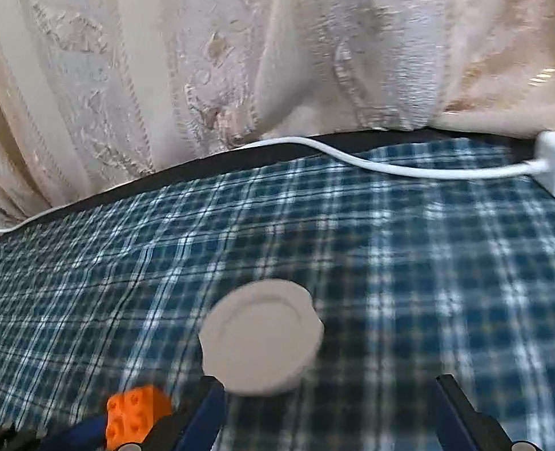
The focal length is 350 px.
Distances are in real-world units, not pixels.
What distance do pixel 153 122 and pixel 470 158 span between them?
1.068 feet

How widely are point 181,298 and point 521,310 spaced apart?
0.702 ft

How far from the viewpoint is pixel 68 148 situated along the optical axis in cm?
40.2

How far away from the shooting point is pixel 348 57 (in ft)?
0.819

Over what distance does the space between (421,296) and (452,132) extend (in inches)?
7.45

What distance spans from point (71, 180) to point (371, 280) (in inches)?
17.65

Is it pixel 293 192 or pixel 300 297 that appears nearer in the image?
pixel 300 297

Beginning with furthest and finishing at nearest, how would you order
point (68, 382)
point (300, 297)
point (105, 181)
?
point (105, 181), point (68, 382), point (300, 297)

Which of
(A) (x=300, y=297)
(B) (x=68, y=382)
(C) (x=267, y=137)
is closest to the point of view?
(A) (x=300, y=297)

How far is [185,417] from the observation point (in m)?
0.083

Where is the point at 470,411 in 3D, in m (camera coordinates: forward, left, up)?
(0.074, -0.051, -0.049)

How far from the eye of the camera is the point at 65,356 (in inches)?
9.06

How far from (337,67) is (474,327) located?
219 mm

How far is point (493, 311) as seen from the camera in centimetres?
15.5

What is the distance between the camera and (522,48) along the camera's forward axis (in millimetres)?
232

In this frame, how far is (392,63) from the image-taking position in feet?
0.770

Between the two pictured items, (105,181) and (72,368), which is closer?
(72,368)

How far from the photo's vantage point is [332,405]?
0.479 ft

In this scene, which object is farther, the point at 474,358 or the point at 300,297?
the point at 300,297

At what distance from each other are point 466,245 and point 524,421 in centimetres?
11.5

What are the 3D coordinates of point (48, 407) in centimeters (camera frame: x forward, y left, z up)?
(19.6, 17.8, -12.1)

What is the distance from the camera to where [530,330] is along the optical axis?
0.138 meters

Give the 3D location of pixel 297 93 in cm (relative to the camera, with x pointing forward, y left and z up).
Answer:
(30.8, -1.5, 12.2)
